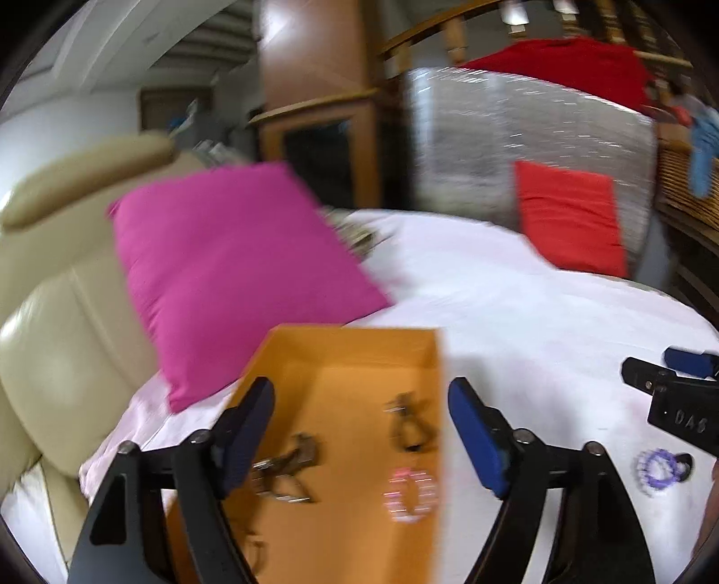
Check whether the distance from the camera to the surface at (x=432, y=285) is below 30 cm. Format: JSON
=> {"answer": false}
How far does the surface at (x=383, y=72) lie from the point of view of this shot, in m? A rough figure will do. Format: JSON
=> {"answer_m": 0.73}
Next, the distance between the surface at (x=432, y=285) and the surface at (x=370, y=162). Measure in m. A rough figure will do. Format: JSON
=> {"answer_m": 0.46}
